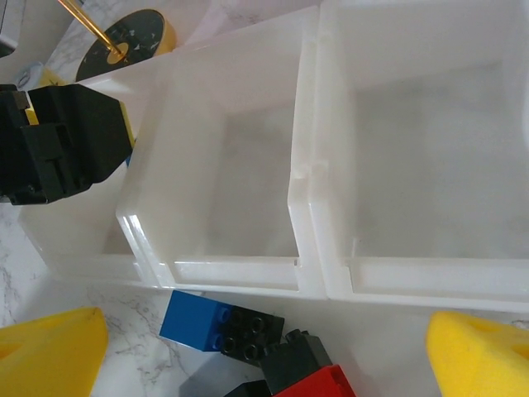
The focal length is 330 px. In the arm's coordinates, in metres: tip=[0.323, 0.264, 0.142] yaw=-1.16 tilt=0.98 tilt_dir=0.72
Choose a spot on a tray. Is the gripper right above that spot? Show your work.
Tray: at (306, 207)
Going straight down, the gripper lands at: (353, 350)
Gap right in the image ~ -0.002 m
Gap up in the image ~ 0.063 m
Image right, in the arm's axes = (cos(yaw), sin(yaw)) = (cos(-1.16), sin(-1.16)) = (0.399, -0.917)
Image up, in the arm's axes = (-sin(yaw), cos(yaw)) = (0.917, 0.399)
Move = gap right * image right + gap up * image up = -0.002 * (0.399, -0.917) + 0.063 * (0.917, 0.399) = (0.057, 0.027) m
Target = tip + move = (0.323, 0.264) + (0.057, 0.027) = (0.380, 0.291) m
Length of the move = sqrt(0.057**2 + 0.027**2) = 0.063 m
Lined up (within 0.02 m)? 0.063 >= 0.02, so no
